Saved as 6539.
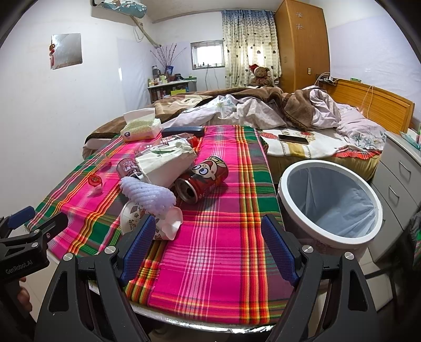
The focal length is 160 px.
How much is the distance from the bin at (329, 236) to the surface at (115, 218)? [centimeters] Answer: The distance is about 33.0 centimeters.
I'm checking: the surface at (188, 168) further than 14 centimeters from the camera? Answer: yes
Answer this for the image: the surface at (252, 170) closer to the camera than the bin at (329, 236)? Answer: no
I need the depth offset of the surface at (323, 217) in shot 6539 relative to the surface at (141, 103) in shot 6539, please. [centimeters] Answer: Something like -183.2 centimeters.
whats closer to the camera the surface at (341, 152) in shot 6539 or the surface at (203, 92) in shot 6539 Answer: the surface at (341, 152) in shot 6539
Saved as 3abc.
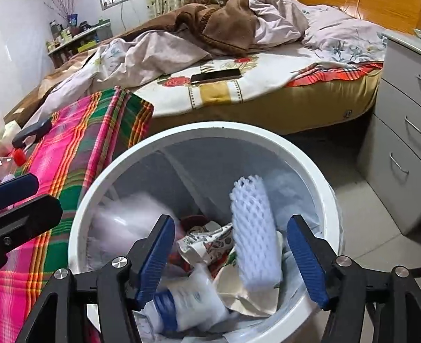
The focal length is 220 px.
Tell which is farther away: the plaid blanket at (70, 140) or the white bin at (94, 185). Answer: I'd go with the plaid blanket.
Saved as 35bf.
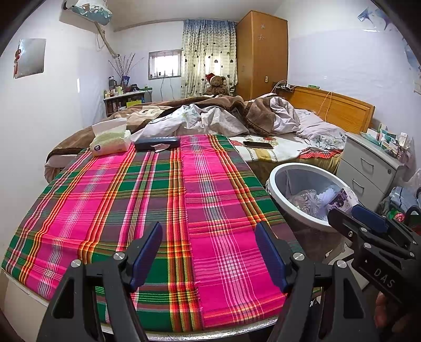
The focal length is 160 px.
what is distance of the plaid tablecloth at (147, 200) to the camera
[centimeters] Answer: Its depth is about 28.2 centimeters.
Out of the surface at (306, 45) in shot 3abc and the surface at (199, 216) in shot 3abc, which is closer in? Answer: Going with the surface at (199, 216) in shot 3abc.
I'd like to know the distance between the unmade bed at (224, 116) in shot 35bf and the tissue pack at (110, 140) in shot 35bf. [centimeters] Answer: It's about 67.5 centimeters.
